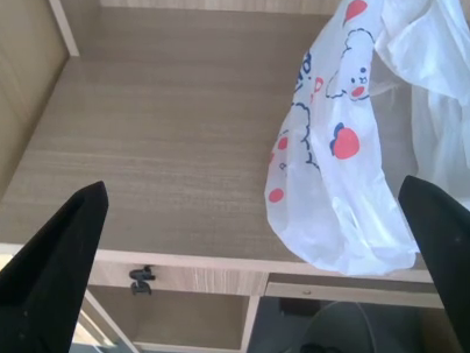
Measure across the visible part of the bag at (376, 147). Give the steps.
Real size ≈ 23.6 cm
Opposite edges: (334, 15), (413, 262)
Apparent size = sqrt((413 - 334)^2 + (262 - 15)^2) = 259 px
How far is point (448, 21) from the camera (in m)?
0.41
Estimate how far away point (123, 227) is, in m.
0.42
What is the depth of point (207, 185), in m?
0.45
